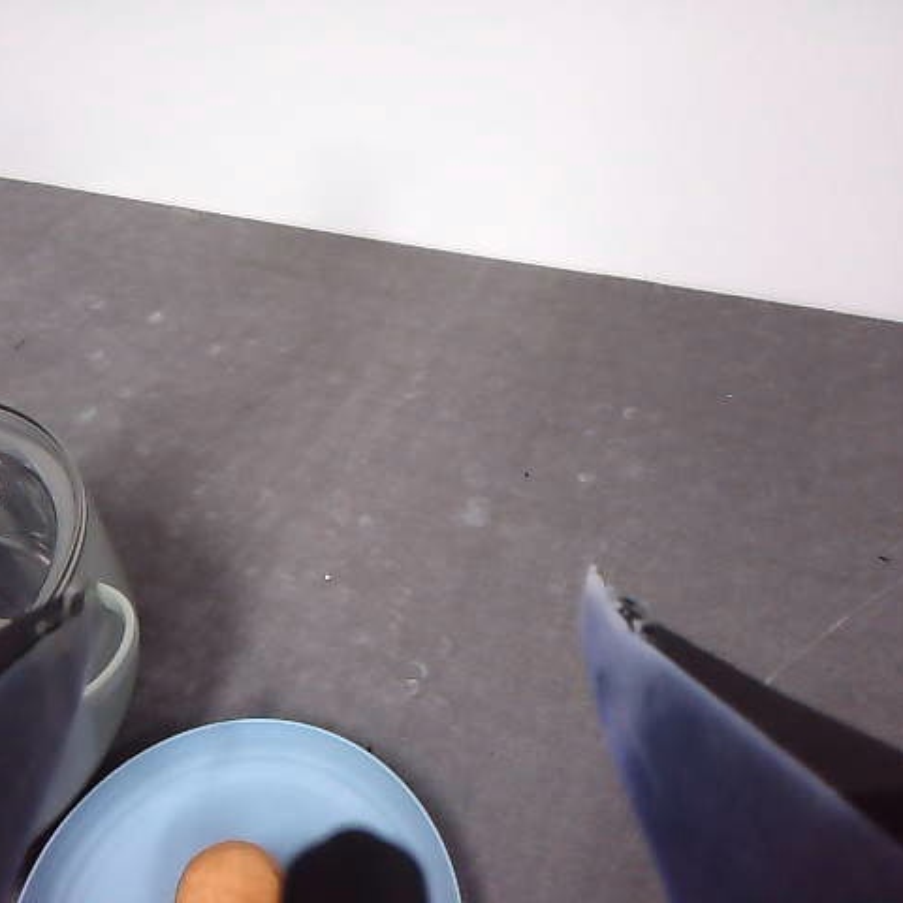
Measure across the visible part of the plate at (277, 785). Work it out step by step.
True size ~ 16.8 cm
Opposite edges: (74, 810), (424, 810)
Apparent size = 424 - 74 = 350 px
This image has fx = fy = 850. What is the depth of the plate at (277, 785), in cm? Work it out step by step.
Depth = focal length * true size / apparent size = 850 * 16.8 / 350 = 40.8 cm
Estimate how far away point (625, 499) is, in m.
0.574
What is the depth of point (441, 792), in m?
0.434
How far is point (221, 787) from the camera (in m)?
0.436
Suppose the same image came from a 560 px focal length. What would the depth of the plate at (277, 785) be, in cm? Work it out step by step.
Depth = focal length * true size / apparent size = 560 * 16.8 / 350 = 26.9 cm
